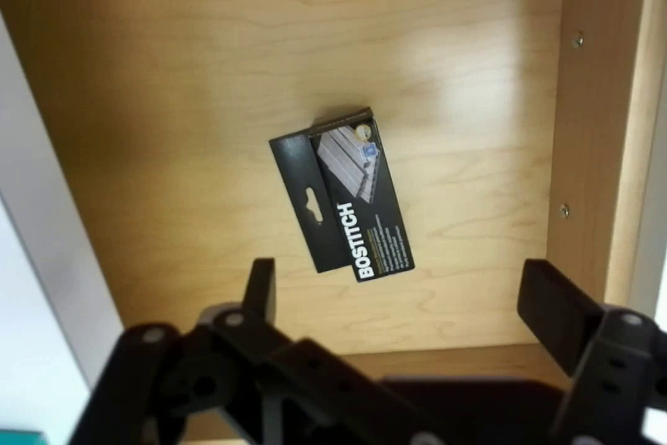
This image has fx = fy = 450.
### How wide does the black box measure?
7.0 cm

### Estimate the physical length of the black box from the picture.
11.7 cm

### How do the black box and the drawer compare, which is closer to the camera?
The drawer

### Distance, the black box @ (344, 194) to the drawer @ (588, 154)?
14.3 cm

